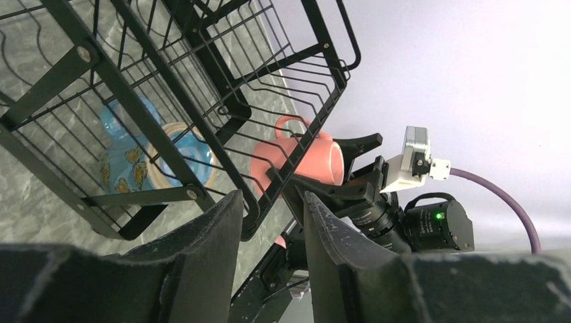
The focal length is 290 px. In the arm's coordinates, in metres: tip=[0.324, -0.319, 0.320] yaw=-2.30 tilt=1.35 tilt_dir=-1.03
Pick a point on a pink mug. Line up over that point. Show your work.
Pink mug: pixel (322, 166)
Spot straight below the gripper: (66, 225)
Offset right in the picture ≈ 0.173 m
Offset up in the picture ≈ 0.072 m
Picture right, in the arm's axes = (cos(yaw), sin(yaw)) = (cos(-2.30), sin(-2.30)) = (-0.666, -0.746)
Picture up, in the arm's axes = (-sin(yaw), cos(yaw)) = (0.746, -0.666)
Move = offset right * picture right + offset up * picture up = 0.173 * (-0.666, -0.746) + 0.072 * (0.746, -0.666) = (-0.062, -0.177) m
New position = tip + move = (0.324, -0.319) + (-0.062, -0.177) = (0.262, -0.496) m
Distance to move = sqrt((-0.062)^2 + (-0.177)^2) = 0.188 m
Lined up before moving (within 0.02 m)? 0.188 >= 0.02, so no
